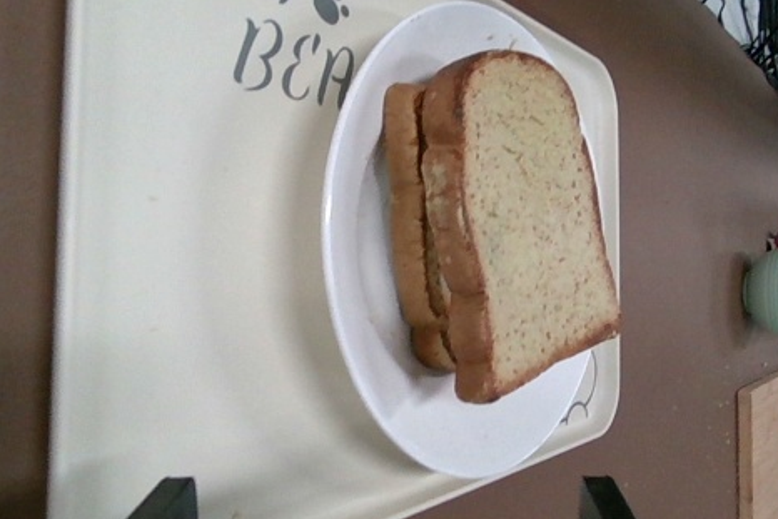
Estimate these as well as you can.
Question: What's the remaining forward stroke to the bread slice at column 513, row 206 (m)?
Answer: 0.13 m more.

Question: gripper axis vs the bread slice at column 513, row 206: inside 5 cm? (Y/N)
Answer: N.

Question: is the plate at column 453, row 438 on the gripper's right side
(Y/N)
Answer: Y.

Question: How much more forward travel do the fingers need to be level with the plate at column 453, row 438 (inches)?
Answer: Approx. 6 in.

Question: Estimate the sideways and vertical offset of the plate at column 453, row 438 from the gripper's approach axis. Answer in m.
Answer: It's 0.02 m right and 0.05 m down.

